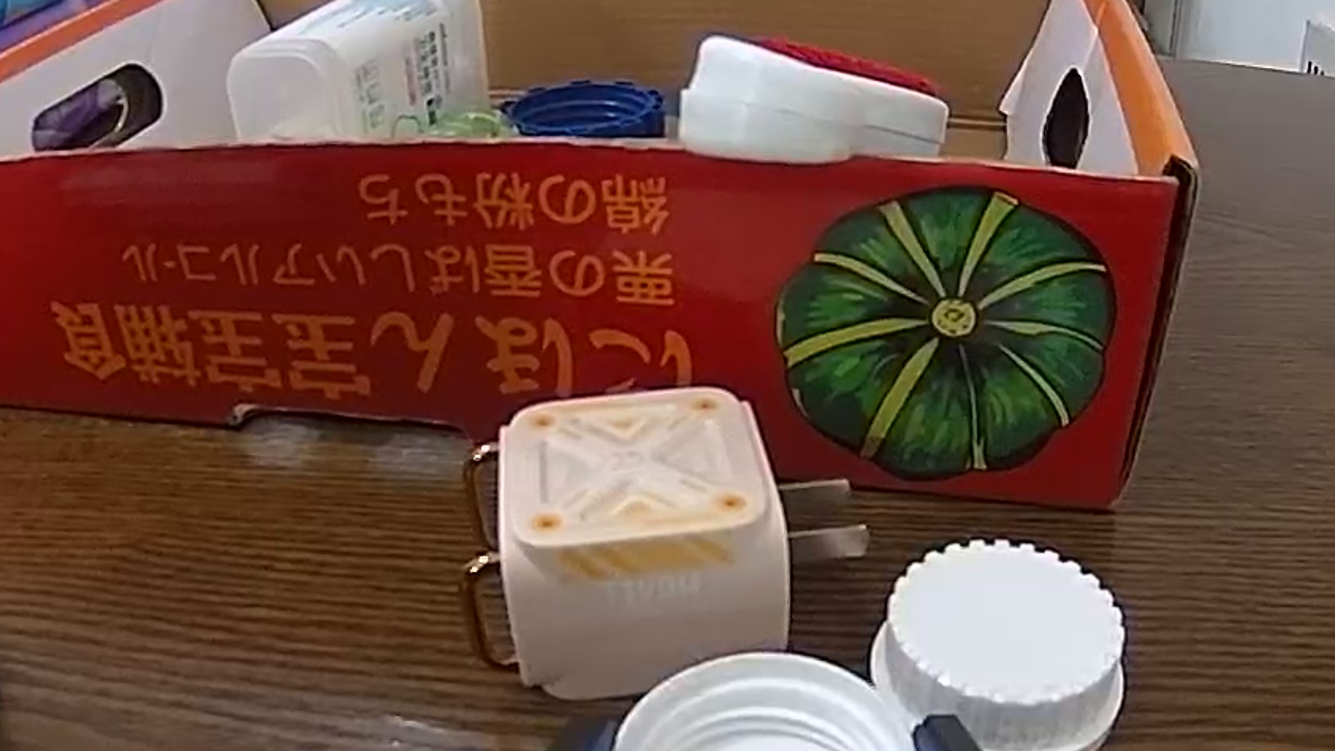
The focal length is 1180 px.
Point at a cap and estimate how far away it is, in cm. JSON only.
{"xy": [1003, 637], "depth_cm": 17.4}
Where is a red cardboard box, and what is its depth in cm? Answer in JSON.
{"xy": [960, 322], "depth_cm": 20.2}
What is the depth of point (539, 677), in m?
0.180
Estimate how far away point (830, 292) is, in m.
0.202
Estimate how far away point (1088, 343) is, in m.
0.200
